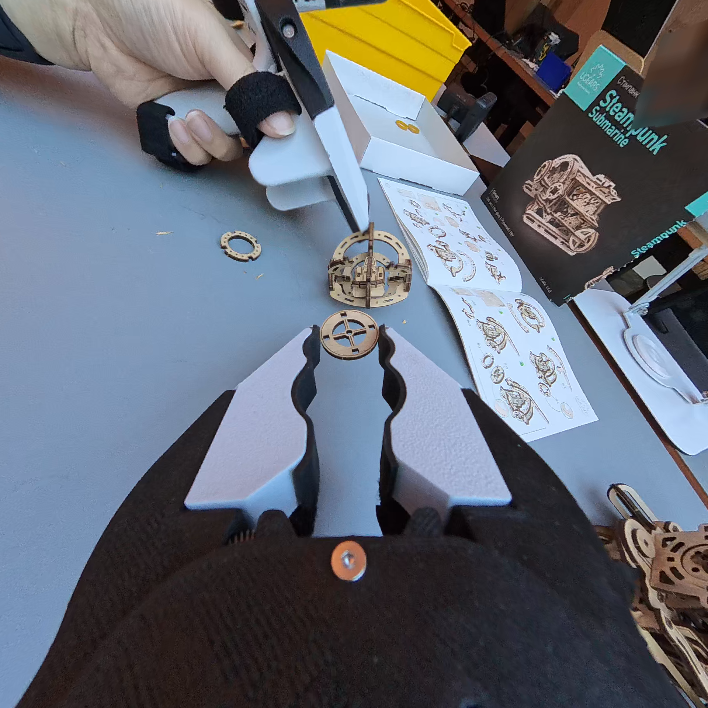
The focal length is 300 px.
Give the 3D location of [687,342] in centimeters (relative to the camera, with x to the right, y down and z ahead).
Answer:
(102.1, -3.6, 90.9)

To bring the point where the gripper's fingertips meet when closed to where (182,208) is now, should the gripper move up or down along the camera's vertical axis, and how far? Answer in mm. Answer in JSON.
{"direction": "up", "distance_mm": 86}

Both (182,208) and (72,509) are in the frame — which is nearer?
(72,509)

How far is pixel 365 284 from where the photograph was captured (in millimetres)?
187

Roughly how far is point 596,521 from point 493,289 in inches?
8.53

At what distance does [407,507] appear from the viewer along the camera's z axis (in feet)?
0.24

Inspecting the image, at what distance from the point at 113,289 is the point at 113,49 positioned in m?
0.13

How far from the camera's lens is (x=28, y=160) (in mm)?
172

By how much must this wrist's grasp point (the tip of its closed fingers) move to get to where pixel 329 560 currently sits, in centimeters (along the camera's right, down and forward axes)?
(-0.3, 4.8, -10.3)

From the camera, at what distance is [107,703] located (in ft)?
0.12

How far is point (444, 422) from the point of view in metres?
0.08

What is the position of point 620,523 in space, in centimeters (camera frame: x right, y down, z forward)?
(16.5, 10.5, 18.4)

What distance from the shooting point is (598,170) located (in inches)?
12.06

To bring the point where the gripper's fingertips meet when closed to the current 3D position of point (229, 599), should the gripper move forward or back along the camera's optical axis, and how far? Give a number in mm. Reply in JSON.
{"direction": "back", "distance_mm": 107}

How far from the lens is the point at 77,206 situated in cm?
17.0

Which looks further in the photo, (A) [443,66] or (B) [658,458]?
(A) [443,66]

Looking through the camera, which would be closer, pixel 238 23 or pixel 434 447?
pixel 434 447

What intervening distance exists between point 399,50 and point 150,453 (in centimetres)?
56.4

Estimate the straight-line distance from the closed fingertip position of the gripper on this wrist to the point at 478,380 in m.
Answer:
0.13

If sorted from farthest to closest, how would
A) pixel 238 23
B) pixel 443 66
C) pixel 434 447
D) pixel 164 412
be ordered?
pixel 443 66 > pixel 238 23 > pixel 164 412 > pixel 434 447

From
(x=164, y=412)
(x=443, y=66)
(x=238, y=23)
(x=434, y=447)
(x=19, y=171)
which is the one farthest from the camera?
(x=443, y=66)

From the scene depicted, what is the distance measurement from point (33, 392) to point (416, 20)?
0.56m

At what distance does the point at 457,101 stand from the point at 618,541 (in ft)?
2.31

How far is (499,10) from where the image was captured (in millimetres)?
1709

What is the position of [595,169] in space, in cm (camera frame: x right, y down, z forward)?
(25.1, -19.2, 30.9)

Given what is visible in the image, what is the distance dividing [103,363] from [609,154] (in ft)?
1.49

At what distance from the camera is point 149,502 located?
0.206 feet
